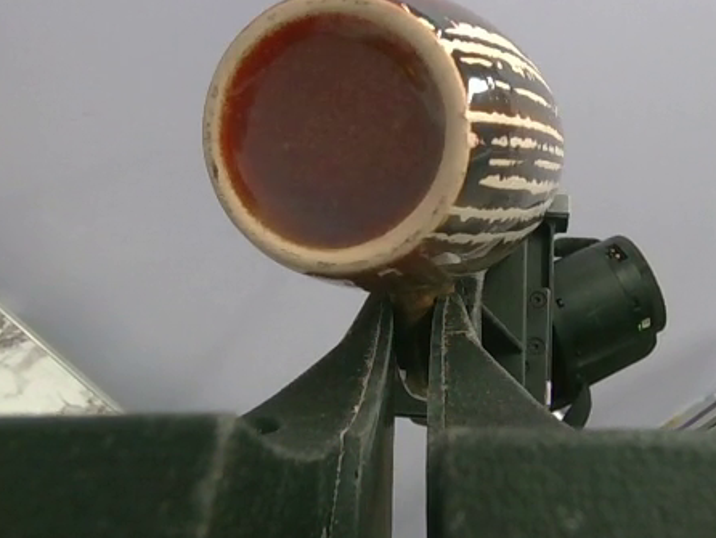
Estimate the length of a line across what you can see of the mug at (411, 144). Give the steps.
Actual size ≈ 6.8 cm
Endpoints: (209, 92), (557, 183)
Size in pixels = √((557 - 209)² + (183 - 92)²) = 360 px
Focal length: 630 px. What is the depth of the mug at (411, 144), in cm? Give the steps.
Depth = focal length · actual size / size in pixels = 630 · 6.8 / 360 = 11.9 cm
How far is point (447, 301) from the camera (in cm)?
13.3
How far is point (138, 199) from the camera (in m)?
0.676
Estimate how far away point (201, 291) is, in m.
0.710
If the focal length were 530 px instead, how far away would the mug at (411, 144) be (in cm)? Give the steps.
Depth = focal length · actual size / size in pixels = 530 · 6.8 / 360 = 10.0 cm
